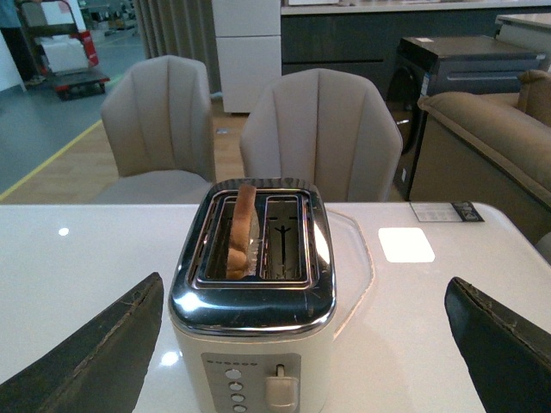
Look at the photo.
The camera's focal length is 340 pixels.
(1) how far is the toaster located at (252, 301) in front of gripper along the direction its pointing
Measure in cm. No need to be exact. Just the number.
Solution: 14
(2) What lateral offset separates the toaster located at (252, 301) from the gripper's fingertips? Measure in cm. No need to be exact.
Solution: 3 left
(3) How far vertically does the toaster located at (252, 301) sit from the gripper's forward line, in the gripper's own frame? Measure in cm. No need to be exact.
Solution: 14 down
